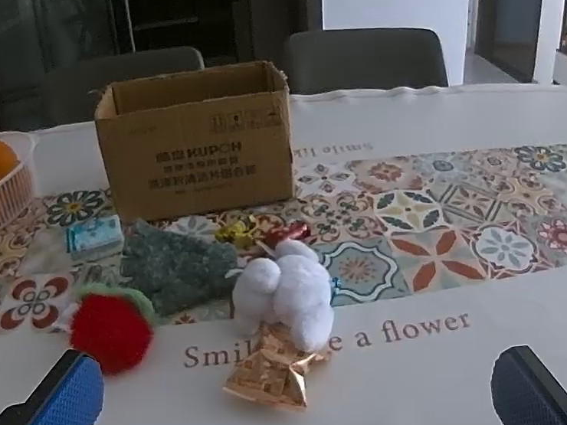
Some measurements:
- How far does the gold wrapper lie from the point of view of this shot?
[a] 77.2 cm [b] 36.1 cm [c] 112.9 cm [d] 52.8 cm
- [b] 36.1 cm
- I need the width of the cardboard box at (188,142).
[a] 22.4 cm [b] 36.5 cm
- [a] 22.4 cm
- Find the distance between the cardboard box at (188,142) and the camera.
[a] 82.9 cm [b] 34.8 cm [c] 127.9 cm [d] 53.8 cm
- [d] 53.8 cm
